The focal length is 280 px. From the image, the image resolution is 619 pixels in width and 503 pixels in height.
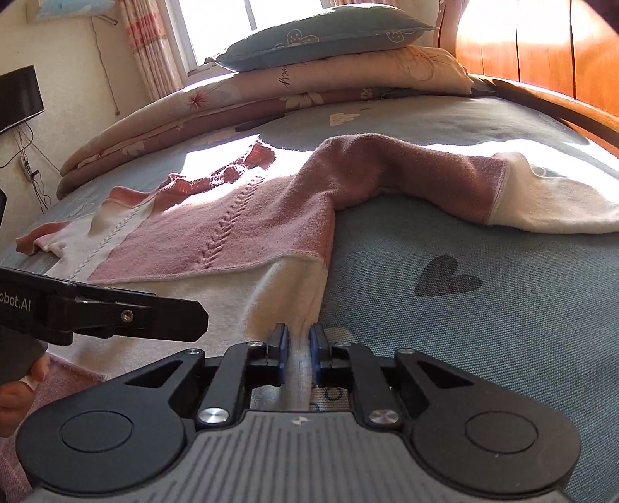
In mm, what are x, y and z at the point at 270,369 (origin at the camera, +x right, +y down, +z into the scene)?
(-10, 36, 95)

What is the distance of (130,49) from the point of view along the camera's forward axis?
1850mm

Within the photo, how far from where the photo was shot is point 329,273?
0.635ft

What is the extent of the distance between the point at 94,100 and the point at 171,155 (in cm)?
211.2

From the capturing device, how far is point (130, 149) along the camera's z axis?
1016 mm

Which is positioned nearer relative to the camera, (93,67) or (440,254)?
(440,254)

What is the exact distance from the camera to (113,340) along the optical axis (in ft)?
0.597

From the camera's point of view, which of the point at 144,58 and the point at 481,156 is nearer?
the point at 481,156

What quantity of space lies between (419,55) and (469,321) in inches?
36.46

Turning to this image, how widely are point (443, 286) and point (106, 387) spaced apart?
6.70 inches

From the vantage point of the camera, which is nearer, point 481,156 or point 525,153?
point 481,156

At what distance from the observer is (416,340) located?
13.7cm

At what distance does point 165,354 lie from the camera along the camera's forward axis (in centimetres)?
16.3

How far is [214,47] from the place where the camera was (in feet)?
6.755

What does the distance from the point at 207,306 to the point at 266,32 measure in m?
0.941

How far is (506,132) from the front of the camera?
13.77 inches

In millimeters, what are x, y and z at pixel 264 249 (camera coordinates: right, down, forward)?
(-27, -12, 219)

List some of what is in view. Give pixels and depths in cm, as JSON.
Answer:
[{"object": "sweater", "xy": [232, 240], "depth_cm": 24.6}, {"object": "blue-grey bed sheet", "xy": [503, 329], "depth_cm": 12.2}, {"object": "folded quilt", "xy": [310, 74], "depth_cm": 75.5}]
